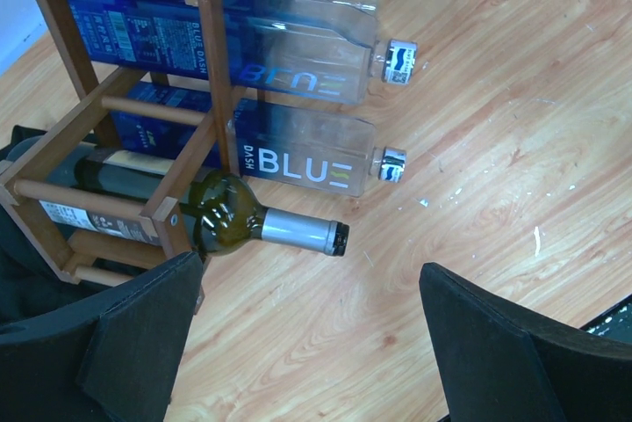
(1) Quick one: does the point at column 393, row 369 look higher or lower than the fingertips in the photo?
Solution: lower
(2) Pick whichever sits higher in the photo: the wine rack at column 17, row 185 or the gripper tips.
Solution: the wine rack at column 17, row 185
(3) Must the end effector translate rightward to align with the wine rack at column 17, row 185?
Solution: no
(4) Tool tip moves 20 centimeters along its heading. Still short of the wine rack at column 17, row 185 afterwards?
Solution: no
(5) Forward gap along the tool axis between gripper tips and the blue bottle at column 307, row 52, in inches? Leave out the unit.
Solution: 7.9
